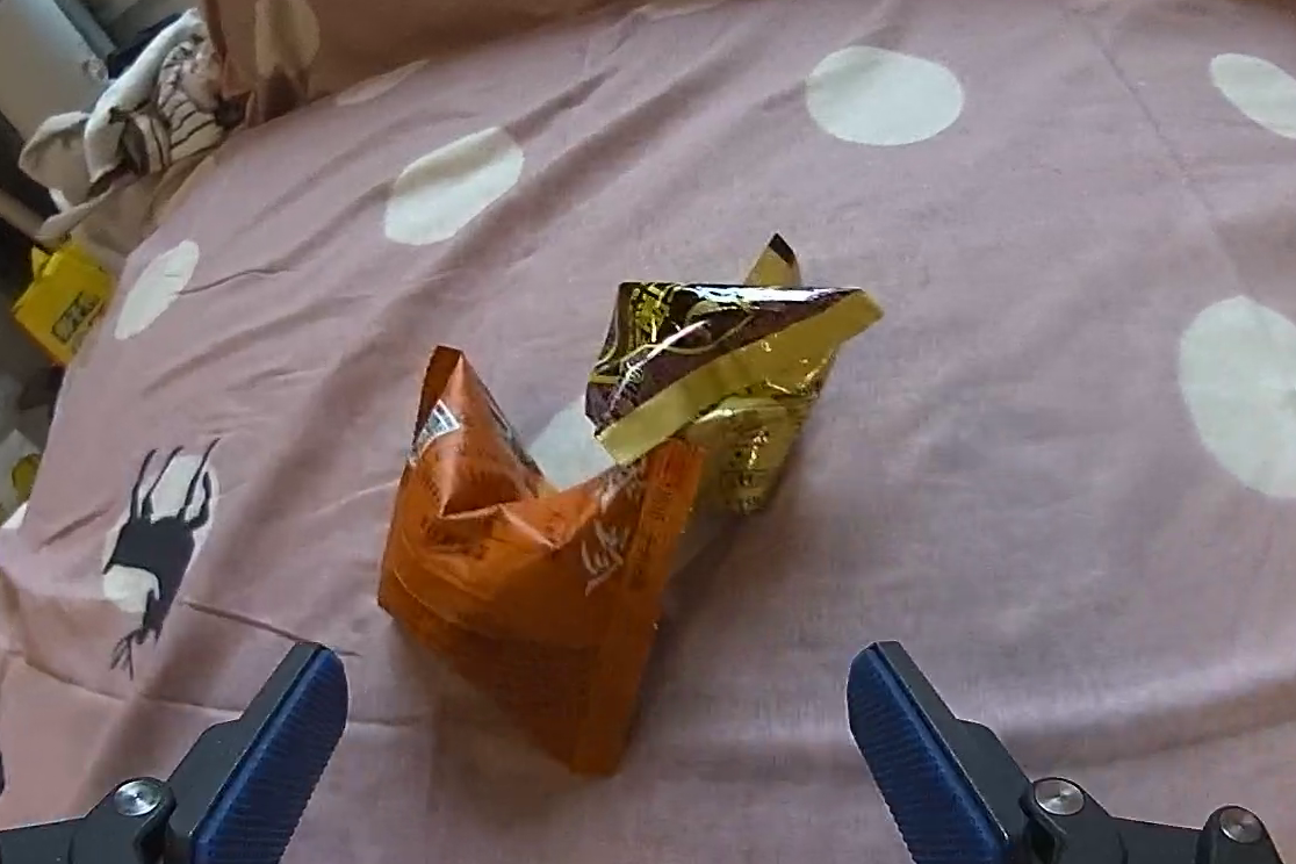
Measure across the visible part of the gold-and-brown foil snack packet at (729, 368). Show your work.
Real span ≈ 5.5 cm
Edges: (616, 299), (806, 416)
Apparent span = √((806 - 616)² + (416 - 299)²) = 223 px
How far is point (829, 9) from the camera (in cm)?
29.4
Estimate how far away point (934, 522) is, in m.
0.17
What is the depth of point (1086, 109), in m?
0.21
